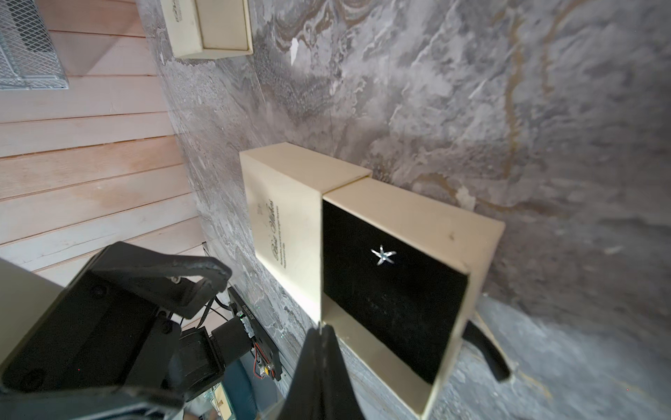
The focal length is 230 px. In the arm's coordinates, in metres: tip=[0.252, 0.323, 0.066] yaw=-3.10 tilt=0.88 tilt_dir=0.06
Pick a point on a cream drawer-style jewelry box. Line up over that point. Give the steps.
Cream drawer-style jewelry box: pixel (378, 257)
Where the gripper would land: (372, 301)
Error right in the image ≈ 0.000 m
Error up in the image ≈ 0.025 m
Image right, in the arm's axes = (cos(yaw), sin(yaw)) = (cos(-3.10), sin(-3.10)) = (-0.999, -0.042)
Image up, in the arm's axes = (-sin(yaw), cos(yaw)) = (0.042, -0.999)
Move = error right · image right + error up · image up = 0.000 · (-0.999, -0.042) + 0.025 · (0.042, -0.999) = (0.001, -0.025) m
Target = tip + move = (0.252, 0.323) + (0.001, -0.025) = (0.253, 0.298) m
Length of the move = √(0.001² + (-0.025)²) = 0.025 m
Lined up to begin with (within 0.02 m)? 0.025 ≥ 0.02, so no
